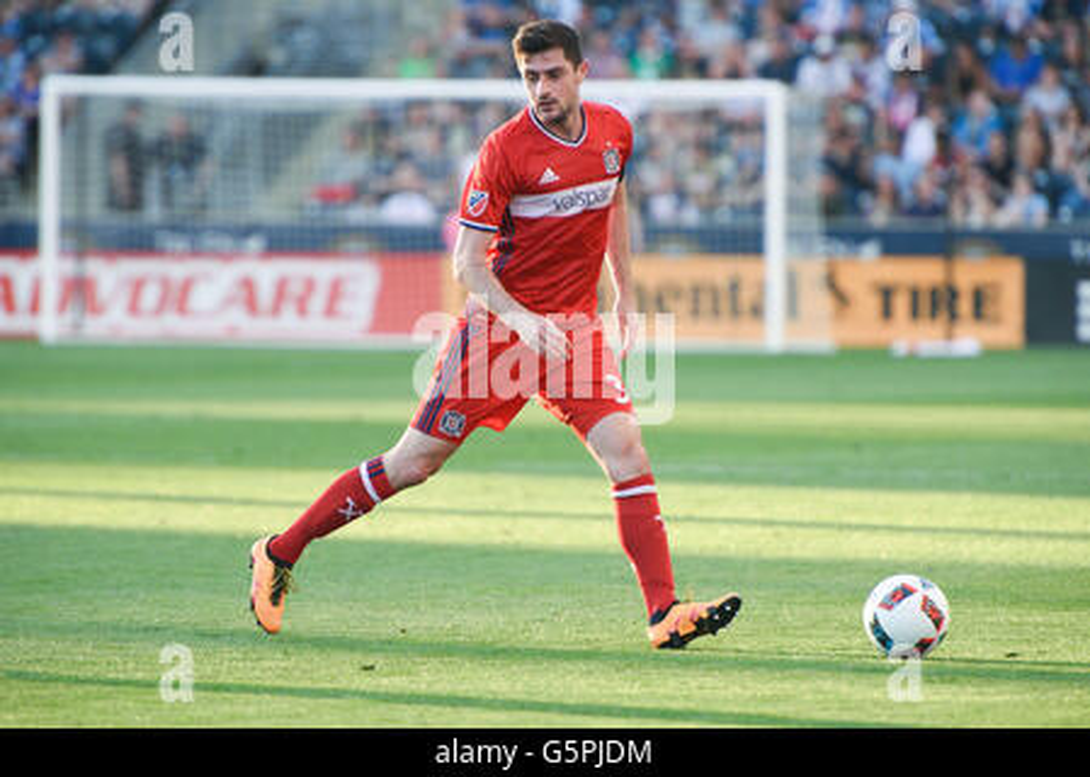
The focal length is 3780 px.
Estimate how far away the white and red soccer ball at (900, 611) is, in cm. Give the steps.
Endpoints: (861, 616), (950, 617)
True size: about 29.1 cm
Size in pixels = sqrt((950 - 861)^2 + (617 - 616)^2) = 89 px
Depth = focal length * true size / size in pixels = 3780 * 29.1 / 89 = 1235.9 cm
